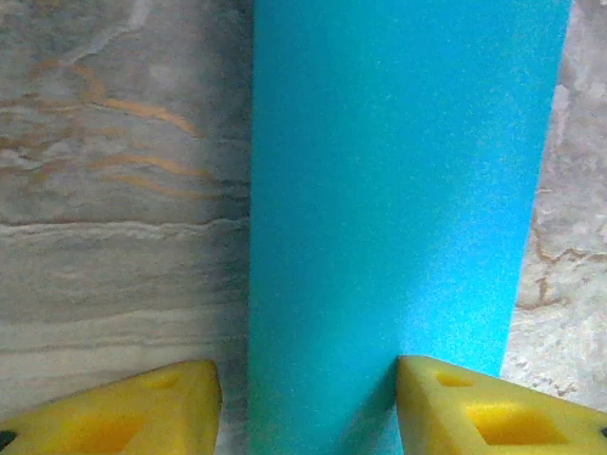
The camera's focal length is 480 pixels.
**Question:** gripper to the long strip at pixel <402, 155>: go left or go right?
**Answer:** right

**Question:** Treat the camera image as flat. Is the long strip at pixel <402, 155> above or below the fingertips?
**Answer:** above

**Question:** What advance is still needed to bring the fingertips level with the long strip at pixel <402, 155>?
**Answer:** 14 mm

